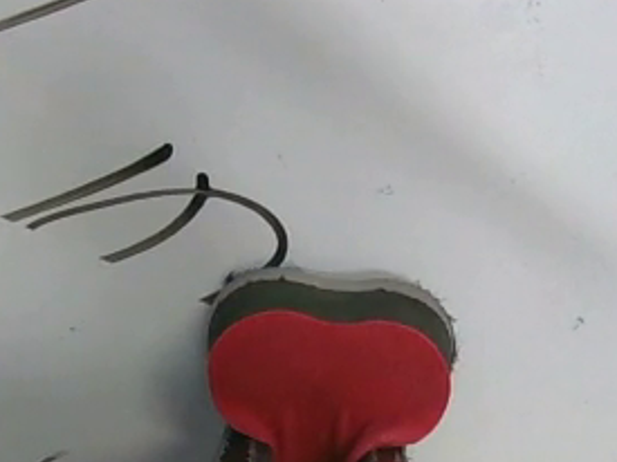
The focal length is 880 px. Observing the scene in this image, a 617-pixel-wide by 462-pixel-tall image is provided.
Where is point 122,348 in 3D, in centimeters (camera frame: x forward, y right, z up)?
(14.2, -3.0, -1.9)

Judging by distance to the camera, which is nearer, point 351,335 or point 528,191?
point 351,335

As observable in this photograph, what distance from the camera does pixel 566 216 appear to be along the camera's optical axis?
0.14 metres

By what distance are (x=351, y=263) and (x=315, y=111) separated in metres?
0.03

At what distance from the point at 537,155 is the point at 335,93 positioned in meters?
0.04

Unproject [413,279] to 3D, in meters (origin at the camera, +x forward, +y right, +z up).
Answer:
(0.144, 0.017, -0.008)

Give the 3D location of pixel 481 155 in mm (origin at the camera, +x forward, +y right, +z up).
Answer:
(141, 28, 12)

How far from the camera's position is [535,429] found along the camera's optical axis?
156 millimetres

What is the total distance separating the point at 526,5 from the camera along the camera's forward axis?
0.452ft

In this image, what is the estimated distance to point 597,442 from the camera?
158 mm

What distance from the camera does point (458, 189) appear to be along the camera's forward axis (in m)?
0.14

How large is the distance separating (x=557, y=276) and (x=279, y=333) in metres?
0.05

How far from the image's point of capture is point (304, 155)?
13.7 cm

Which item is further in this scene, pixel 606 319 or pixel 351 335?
pixel 606 319

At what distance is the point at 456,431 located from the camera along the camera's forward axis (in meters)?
0.15

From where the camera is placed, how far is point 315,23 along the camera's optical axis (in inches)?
5.20

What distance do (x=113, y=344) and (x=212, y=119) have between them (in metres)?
0.04

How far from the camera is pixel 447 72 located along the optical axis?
13.7cm

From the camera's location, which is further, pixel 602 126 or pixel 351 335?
pixel 602 126

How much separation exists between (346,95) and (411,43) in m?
0.01
